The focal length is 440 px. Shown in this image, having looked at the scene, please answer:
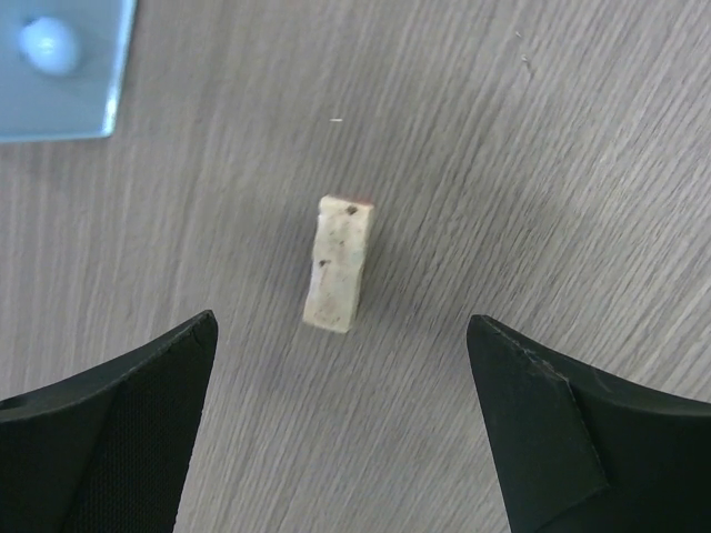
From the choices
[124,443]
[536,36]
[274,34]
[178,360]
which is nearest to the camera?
[124,443]

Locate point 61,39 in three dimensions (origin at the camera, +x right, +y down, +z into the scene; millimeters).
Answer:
(-102, -79, 149)

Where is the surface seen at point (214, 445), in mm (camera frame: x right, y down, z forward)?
(-76, 95, 234)

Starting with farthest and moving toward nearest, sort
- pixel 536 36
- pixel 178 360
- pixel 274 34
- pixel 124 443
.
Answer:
pixel 274 34 > pixel 536 36 > pixel 178 360 > pixel 124 443

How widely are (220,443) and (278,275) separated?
0.105 metres

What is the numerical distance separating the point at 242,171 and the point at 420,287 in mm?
90

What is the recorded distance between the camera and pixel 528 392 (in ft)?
0.333

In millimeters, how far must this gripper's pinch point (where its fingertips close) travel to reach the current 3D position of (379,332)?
42

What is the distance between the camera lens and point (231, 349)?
0.214 m

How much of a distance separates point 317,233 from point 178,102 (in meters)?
0.086

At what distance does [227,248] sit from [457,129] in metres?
0.112

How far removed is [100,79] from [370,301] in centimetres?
14.7

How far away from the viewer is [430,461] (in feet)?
0.650

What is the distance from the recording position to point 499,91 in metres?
0.151

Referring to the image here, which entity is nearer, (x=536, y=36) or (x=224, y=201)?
(x=536, y=36)

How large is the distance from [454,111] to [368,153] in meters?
0.036

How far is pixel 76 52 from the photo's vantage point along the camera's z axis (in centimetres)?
15.3

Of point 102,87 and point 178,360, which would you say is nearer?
point 178,360

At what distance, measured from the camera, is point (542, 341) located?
16.9 centimetres

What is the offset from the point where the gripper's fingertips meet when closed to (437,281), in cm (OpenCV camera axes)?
(3.6, -1.3, 2.6)

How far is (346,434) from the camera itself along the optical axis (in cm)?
20.8

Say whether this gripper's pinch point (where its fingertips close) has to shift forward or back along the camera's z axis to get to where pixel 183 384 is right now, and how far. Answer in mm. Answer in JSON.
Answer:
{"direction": "back", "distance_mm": 31}

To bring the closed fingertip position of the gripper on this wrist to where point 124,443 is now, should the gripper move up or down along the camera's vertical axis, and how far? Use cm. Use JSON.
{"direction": "down", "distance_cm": 1.7}

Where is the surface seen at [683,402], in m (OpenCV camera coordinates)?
(0.057, 0.023, 0.075)

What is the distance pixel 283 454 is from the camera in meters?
0.222

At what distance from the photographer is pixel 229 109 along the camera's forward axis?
0.595 feet
